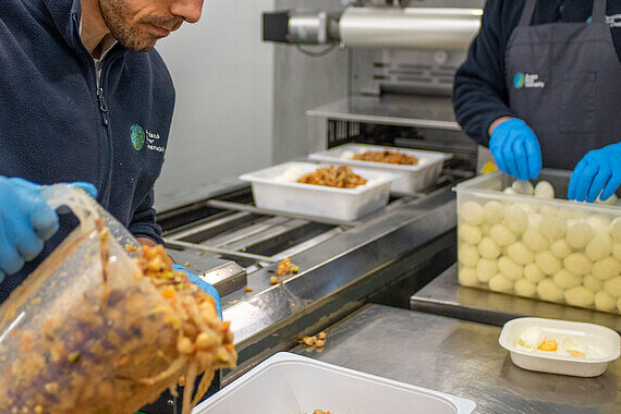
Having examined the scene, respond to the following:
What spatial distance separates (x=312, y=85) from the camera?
409 centimetres

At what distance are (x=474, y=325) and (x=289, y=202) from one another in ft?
3.12

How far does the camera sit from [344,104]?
3.88m

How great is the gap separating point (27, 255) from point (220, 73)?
12.1 ft

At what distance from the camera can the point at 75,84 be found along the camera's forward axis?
1.41 m

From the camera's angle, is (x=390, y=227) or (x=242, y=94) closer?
(x=390, y=227)

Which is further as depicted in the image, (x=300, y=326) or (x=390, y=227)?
(x=390, y=227)

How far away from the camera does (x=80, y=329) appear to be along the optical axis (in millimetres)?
790

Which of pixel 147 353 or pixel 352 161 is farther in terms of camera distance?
pixel 352 161

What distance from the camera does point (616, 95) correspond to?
2.57 m

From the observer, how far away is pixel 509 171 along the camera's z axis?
2274 millimetres

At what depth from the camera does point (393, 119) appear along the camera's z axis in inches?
142

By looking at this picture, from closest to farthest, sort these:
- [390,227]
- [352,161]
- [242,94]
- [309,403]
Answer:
[309,403], [390,227], [352,161], [242,94]

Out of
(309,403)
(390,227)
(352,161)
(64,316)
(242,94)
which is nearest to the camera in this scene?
(64,316)

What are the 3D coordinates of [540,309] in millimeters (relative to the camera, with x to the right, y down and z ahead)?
(531, 240, 2027)

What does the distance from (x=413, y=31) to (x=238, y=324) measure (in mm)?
1892

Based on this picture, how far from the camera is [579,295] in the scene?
6.65ft

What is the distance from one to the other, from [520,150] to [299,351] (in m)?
0.84

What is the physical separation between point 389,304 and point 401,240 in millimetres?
205

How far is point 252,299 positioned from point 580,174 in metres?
0.82

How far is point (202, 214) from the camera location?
2801 mm

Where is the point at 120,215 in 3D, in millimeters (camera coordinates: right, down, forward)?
(-358, 16, 1537)

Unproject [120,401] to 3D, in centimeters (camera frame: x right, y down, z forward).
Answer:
(-20, 20, 85)
